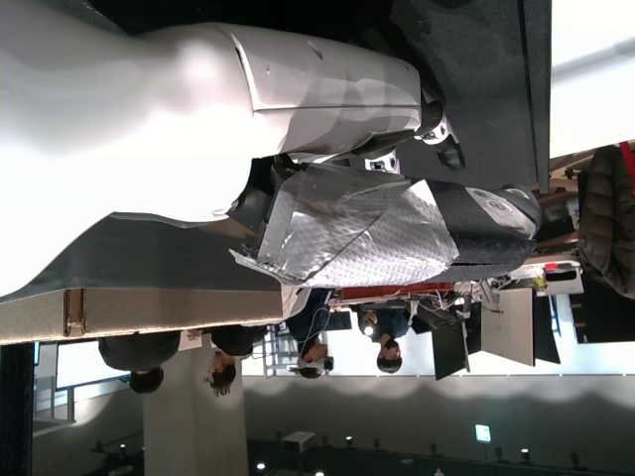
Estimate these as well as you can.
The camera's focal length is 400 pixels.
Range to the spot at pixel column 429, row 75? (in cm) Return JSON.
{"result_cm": 15.9}
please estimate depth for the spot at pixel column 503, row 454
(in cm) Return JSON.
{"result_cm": 349.1}
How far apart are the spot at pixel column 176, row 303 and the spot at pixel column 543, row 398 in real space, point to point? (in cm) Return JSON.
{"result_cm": 414.7}
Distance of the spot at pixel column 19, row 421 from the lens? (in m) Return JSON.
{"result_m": 0.645}
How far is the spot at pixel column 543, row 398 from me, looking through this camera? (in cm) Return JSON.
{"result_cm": 352.5}
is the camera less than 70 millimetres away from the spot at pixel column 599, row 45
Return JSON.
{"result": false}
